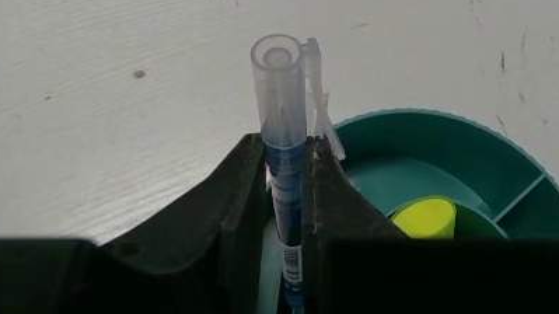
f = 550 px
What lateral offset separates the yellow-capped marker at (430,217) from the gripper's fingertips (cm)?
5.0 cm to the right.
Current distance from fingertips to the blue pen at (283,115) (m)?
approx 0.023 m
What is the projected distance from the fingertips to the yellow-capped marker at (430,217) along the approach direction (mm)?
6 mm more.
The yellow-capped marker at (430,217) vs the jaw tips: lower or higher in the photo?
The yellow-capped marker at (430,217) is lower in the photo.
